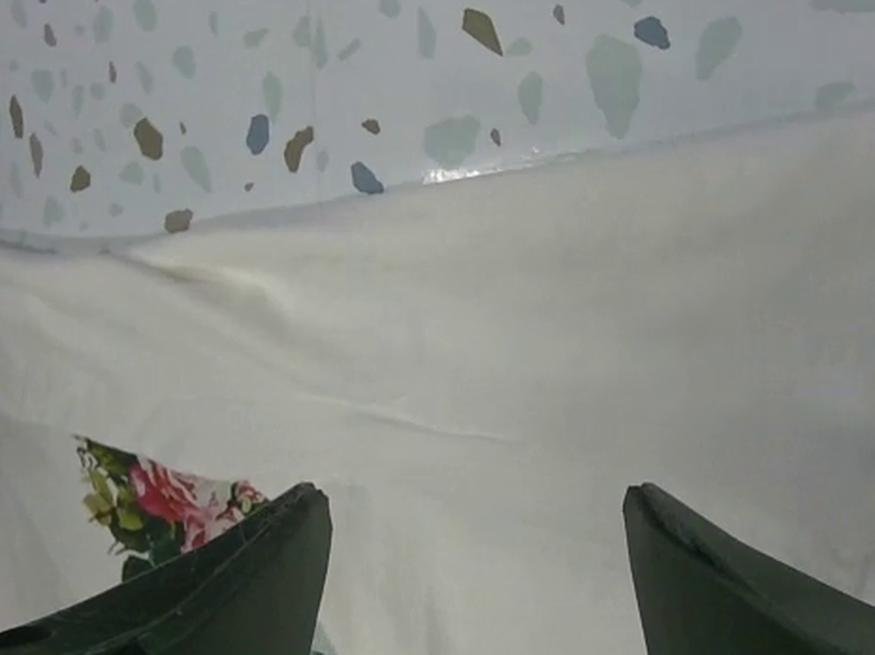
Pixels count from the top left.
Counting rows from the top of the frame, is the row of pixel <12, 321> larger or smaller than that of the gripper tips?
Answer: smaller
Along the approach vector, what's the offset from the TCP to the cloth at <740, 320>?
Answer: 2.5 inches
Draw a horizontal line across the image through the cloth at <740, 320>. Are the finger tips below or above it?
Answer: below
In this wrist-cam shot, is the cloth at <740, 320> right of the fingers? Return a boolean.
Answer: true
